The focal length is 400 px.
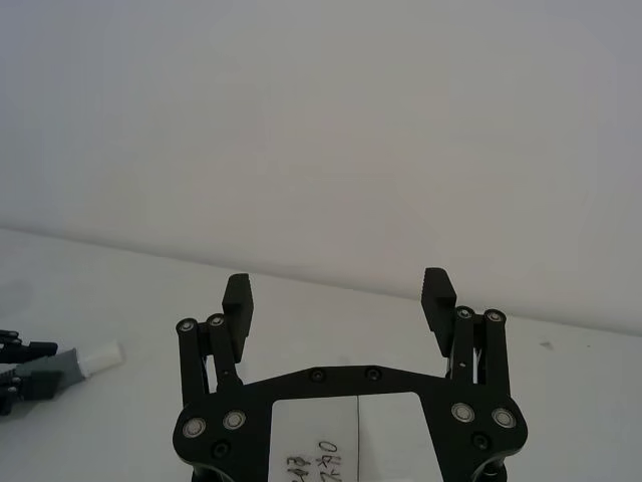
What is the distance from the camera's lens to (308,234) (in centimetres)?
45.1

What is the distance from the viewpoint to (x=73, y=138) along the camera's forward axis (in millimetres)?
449

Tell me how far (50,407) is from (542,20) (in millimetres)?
473

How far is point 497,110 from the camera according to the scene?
0.349 m

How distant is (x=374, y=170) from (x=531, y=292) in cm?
21.9

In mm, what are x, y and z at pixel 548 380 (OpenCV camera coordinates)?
(192, 119, 333)

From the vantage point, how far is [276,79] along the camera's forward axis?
1.228 ft

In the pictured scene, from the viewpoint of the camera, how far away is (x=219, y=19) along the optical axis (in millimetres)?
358

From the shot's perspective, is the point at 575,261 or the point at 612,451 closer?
the point at 612,451

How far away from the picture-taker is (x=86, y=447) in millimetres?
256

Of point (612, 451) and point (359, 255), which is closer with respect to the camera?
point (612, 451)

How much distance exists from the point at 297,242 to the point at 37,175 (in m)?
0.334

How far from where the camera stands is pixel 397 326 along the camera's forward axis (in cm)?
38.1

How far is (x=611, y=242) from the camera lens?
386 millimetres

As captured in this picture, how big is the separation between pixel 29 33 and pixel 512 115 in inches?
18.87

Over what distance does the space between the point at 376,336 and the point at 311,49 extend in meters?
0.268

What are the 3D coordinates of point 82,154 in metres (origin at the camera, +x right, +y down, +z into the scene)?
(-0.281, -0.102, 0.457)

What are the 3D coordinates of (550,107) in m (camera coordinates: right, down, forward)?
(0.198, -0.116, 0.340)

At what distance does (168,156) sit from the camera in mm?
437

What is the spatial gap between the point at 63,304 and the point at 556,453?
43.5 centimetres
